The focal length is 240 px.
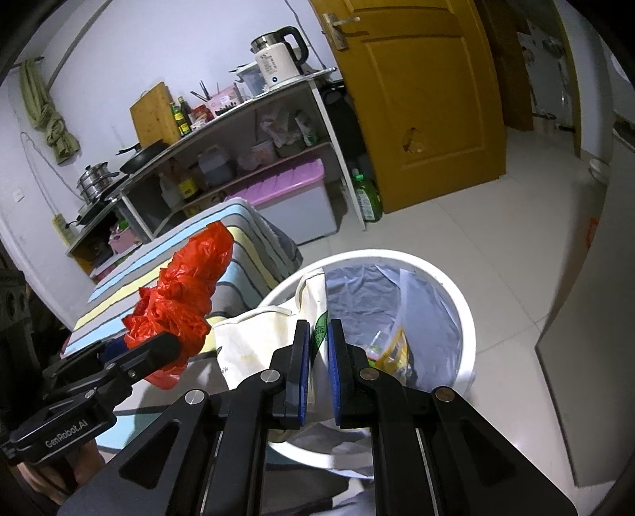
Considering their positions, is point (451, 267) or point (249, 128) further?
point (249, 128)

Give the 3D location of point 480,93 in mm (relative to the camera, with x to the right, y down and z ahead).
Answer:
(804, -846, 751)

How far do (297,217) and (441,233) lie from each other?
25.44 inches

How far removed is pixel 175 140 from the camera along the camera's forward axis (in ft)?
3.421

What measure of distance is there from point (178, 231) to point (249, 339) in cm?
46.4

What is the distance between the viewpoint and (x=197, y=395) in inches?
2.48

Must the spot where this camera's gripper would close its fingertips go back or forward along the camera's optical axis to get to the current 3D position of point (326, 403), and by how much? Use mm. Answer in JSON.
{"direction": "back", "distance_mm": 35}

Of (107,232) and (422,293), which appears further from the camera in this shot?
(107,232)

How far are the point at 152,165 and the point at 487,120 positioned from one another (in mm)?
1653

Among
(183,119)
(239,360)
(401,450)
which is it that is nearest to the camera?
(401,450)

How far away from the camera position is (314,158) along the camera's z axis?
1.157 m

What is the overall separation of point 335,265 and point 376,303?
0.281ft

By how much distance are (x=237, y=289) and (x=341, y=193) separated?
1266 millimetres

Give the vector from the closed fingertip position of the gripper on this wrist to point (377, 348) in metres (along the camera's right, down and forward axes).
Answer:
(0.100, 0.098, 0.249)

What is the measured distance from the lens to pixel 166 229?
46.92 inches

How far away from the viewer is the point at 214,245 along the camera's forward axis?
17.3 cm

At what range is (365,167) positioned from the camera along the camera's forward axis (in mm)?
1073

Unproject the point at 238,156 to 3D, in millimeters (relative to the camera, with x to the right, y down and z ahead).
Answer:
(-421, -595, 1185)

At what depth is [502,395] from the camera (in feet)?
1.404

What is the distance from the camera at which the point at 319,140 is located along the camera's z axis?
1119 mm

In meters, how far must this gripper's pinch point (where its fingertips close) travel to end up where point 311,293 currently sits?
0.022

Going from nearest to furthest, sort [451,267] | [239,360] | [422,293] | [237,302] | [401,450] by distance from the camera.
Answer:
1. [401,450]
2. [239,360]
3. [422,293]
4. [237,302]
5. [451,267]

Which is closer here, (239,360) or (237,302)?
(239,360)

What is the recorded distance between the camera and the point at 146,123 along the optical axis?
981 mm

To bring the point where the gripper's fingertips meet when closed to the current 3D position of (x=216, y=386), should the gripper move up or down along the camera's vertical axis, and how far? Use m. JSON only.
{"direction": "down", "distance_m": 0.066}

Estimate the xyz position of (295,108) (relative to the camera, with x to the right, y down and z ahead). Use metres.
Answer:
(-0.103, -0.799, 1.046)

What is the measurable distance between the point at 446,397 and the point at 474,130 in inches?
52.00
